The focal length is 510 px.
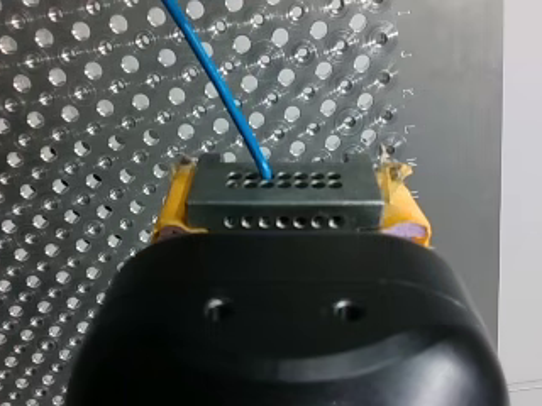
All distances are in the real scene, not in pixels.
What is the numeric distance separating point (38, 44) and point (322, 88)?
0.495 ft

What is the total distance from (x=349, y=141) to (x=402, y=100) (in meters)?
0.035

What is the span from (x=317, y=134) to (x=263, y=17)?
2.69 inches

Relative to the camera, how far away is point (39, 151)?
0.951ft

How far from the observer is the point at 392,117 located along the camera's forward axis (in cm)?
28.1

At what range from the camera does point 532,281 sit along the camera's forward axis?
0.492 metres

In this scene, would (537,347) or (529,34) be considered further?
(537,347)

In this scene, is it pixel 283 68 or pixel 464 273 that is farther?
pixel 464 273

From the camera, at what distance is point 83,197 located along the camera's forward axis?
0.998 ft

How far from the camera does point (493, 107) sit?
0.914ft

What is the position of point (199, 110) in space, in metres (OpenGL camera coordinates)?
(-0.040, 0.051, -0.282)

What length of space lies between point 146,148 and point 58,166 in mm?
53

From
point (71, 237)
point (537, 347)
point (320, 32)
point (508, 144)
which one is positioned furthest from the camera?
point (537, 347)

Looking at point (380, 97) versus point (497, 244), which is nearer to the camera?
point (380, 97)

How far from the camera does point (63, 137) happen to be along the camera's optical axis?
28.8 cm

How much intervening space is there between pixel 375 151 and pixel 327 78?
0.164 feet

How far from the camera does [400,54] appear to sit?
0.267 meters

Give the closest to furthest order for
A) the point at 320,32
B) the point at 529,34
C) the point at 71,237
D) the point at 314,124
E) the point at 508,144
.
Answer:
the point at 320,32
the point at 314,124
the point at 71,237
the point at 529,34
the point at 508,144

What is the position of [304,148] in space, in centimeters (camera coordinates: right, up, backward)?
(1.9, 3.1, -28.9)

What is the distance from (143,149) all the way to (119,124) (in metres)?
0.019

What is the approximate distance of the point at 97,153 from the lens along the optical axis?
290 mm

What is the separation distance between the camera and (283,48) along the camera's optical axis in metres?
0.266

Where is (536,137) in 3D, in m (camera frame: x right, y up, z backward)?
(0.234, 0.057, -0.452)
